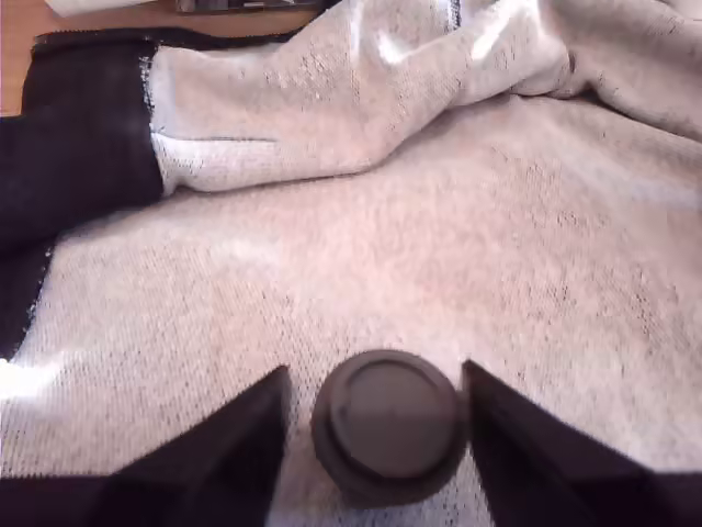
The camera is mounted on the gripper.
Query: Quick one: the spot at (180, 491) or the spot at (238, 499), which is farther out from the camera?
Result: spot at (238, 499)
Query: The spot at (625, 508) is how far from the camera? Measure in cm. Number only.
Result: 6.2
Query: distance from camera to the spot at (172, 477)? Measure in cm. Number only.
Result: 8.0
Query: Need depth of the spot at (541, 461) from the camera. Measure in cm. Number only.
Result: 8.4
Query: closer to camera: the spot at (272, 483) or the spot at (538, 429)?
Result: spot at (538, 429)
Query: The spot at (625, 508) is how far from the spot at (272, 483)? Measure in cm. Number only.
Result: 7.8
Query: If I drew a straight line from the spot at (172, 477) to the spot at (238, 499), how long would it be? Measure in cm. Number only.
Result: 2.1
